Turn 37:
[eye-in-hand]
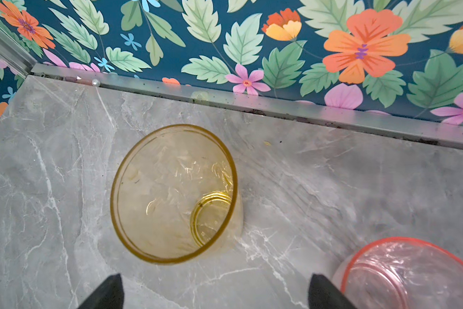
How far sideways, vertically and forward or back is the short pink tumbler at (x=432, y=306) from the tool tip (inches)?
7.5 inches right, 4.7 inches down and 2.5 inches forward.
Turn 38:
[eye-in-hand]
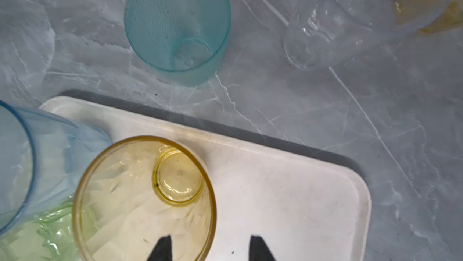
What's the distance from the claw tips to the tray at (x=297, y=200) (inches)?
8.2 inches.
